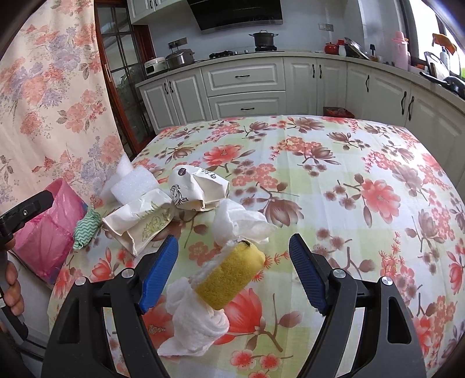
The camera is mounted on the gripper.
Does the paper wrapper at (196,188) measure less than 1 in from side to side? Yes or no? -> No
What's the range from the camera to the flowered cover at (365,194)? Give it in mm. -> From the viewpoint of this photo, the flowered cover at (365,194) is 211 mm away.
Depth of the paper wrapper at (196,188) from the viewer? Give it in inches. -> The paper wrapper at (196,188) has a depth from the camera of 8.6 in.
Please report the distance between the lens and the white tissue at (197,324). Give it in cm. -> The distance from the camera to the white tissue at (197,324) is 10.3 cm.
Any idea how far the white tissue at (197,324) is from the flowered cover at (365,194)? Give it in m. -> The white tissue at (197,324) and the flowered cover at (365,194) sit about 0.262 m from each other.
